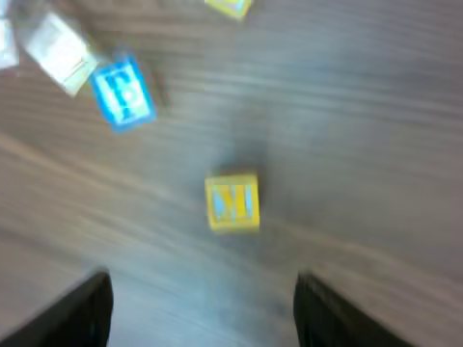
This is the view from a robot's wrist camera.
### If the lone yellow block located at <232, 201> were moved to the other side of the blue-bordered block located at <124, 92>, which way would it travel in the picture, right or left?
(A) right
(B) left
(B) left

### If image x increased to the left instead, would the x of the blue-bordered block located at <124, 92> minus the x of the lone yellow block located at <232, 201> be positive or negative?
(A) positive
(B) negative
(A) positive

